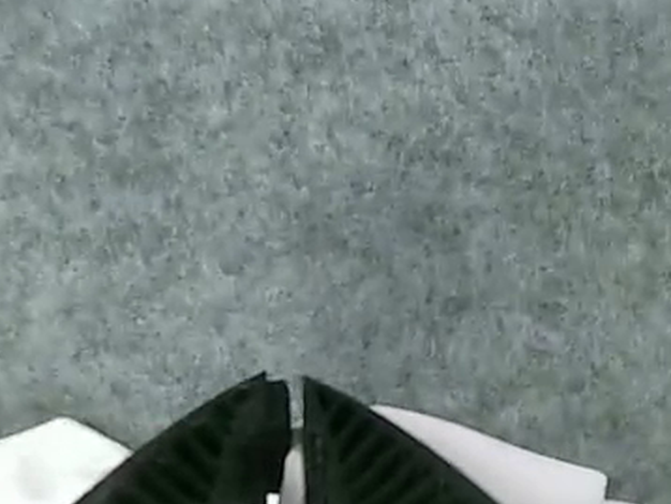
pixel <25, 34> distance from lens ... 0.149 meters.
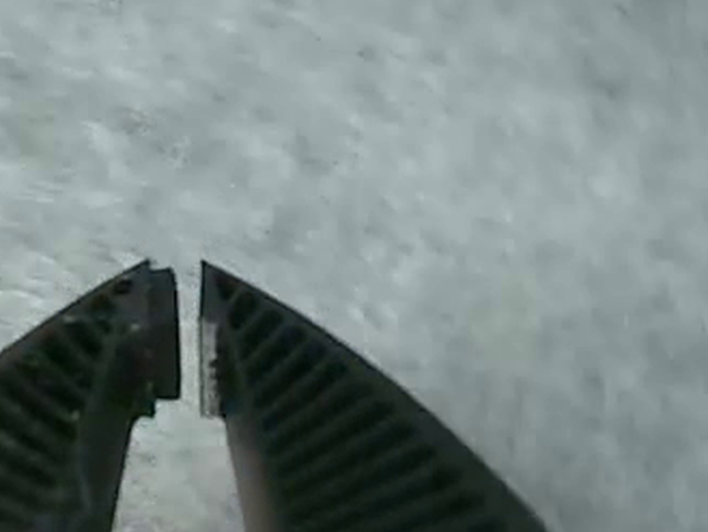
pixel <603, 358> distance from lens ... 0.275 meters.
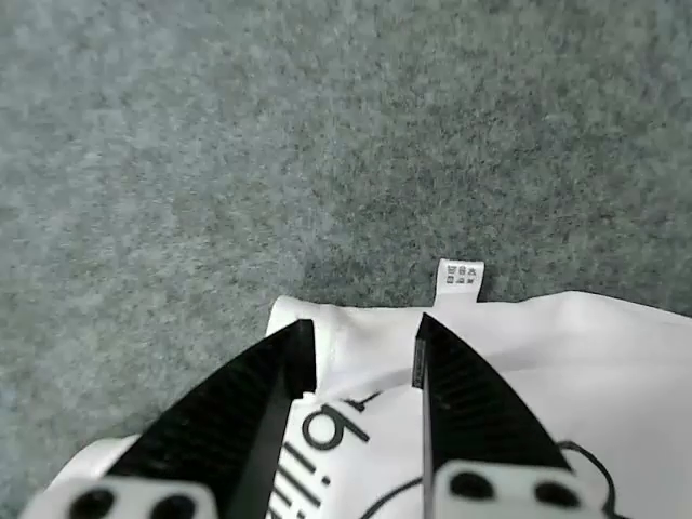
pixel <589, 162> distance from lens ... 0.150 meters.
